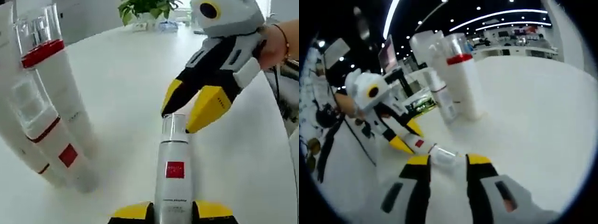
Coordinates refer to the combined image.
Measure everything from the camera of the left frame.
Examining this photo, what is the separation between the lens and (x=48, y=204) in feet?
0.397

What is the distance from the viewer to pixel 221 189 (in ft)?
0.394

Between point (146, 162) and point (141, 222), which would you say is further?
point (146, 162)

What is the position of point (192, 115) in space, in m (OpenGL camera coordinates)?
(0.038, -0.003, -0.133)

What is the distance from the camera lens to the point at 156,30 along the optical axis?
84.8 centimetres

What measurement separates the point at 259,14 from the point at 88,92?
0.311 meters

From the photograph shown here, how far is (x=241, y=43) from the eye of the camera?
5.36 inches

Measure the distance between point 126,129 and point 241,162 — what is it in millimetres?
145

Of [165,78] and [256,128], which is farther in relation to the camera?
[165,78]

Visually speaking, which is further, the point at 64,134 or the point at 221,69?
the point at 221,69

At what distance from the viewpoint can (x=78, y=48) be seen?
0.765 meters

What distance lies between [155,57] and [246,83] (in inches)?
12.77

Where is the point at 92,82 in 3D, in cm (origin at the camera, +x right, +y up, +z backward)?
(-13.1, 7.1, -33.5)

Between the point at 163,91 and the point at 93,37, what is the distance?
3.383 feet

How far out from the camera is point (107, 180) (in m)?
0.142

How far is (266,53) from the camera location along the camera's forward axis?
14.5 centimetres

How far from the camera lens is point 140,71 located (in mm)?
343
